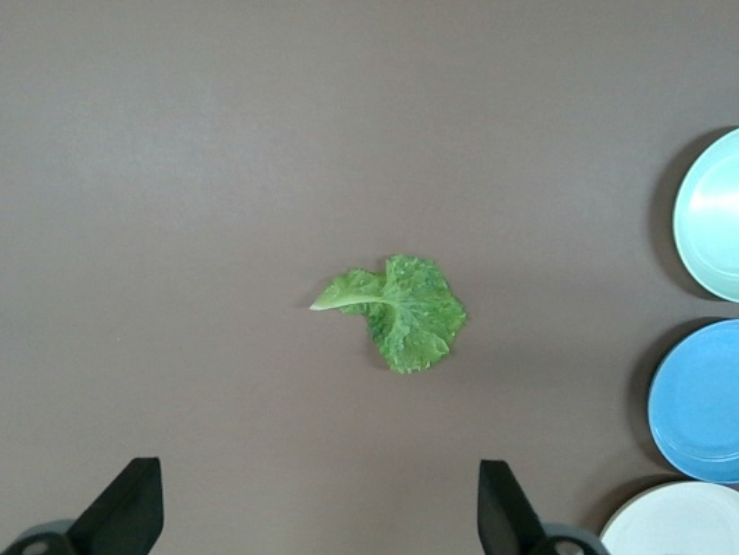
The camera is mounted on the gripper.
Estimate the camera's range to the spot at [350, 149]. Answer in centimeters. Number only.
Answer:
60
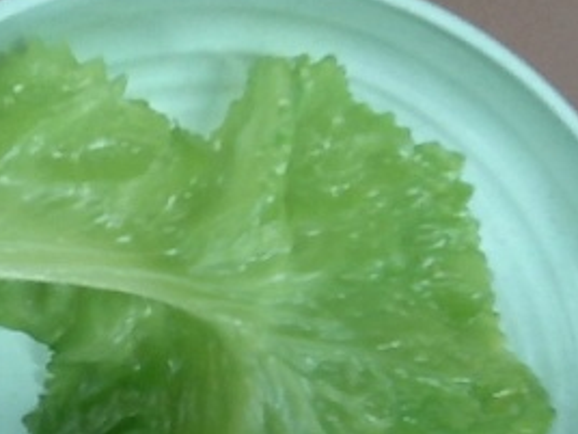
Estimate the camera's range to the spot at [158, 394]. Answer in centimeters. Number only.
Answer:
15
